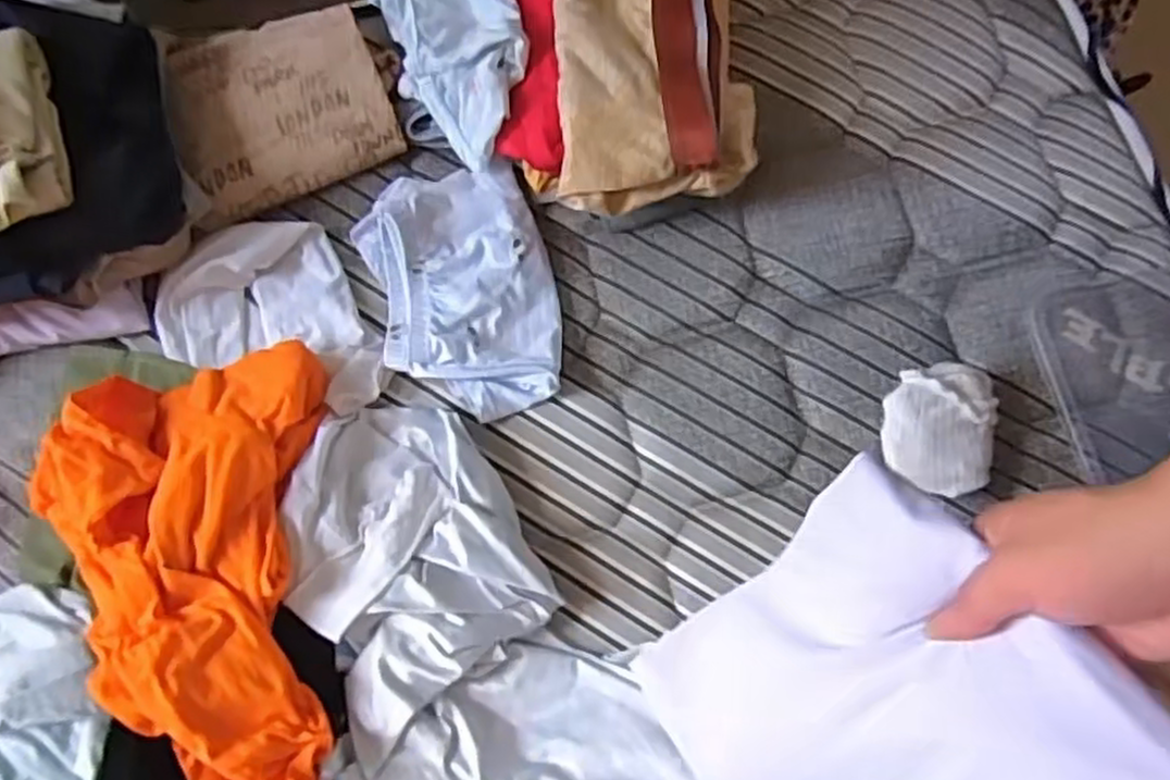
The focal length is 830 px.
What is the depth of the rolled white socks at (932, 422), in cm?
55.8
